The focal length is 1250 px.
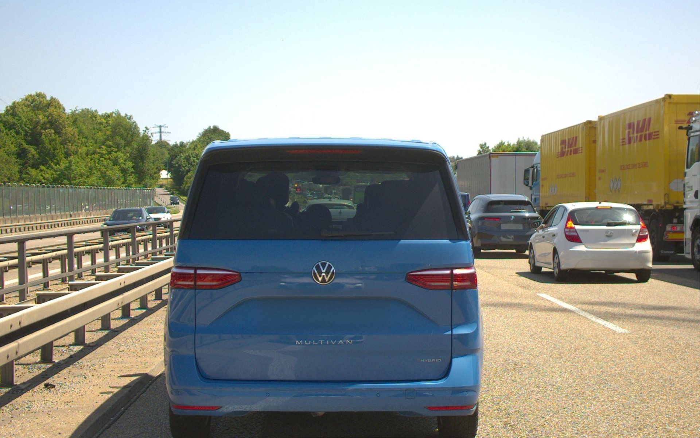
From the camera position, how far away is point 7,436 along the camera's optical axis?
7.69 meters

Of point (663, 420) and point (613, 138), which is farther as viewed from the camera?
point (613, 138)

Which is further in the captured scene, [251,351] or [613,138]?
[613,138]

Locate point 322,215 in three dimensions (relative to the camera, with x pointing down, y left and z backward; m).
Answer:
(0.01, 0.15, -7.52)

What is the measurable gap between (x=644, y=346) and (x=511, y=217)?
64.2 feet

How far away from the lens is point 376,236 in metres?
7.15

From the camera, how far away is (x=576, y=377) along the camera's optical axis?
10757mm

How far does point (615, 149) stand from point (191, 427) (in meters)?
30.6

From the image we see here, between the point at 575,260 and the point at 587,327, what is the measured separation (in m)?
8.03

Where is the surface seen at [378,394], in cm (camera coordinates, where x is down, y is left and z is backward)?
(98, -17, -689)

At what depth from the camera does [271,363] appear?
697 cm

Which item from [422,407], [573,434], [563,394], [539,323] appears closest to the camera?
[422,407]

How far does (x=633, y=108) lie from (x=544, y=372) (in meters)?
24.3

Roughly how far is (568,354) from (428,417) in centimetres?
558

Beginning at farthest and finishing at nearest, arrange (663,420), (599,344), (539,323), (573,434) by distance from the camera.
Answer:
1. (539,323)
2. (599,344)
3. (663,420)
4. (573,434)

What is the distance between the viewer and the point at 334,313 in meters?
7.06

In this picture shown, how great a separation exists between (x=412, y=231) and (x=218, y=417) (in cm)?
149

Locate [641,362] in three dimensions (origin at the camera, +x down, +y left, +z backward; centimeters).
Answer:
(138, -276, -1172)

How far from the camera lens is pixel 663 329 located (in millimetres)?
14822

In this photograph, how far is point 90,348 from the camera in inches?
466

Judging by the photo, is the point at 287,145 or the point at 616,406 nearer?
the point at 287,145

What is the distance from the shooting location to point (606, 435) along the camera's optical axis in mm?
8133

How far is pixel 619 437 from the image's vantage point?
8.16 meters
